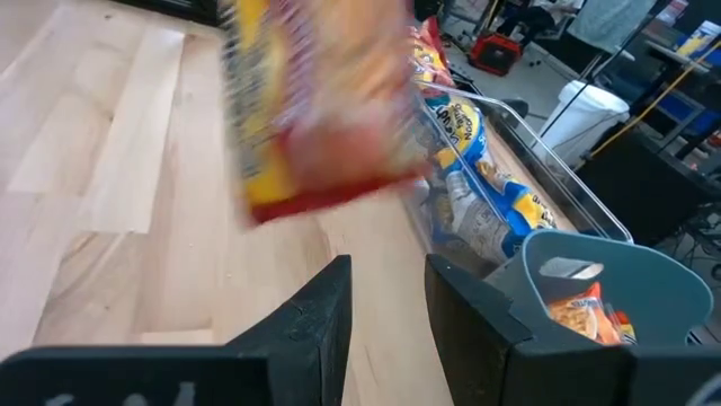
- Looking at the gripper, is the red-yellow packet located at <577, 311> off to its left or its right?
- right
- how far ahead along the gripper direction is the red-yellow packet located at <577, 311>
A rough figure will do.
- 10 cm
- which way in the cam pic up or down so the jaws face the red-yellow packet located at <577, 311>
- down
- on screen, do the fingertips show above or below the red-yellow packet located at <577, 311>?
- above
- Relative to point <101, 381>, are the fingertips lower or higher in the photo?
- higher
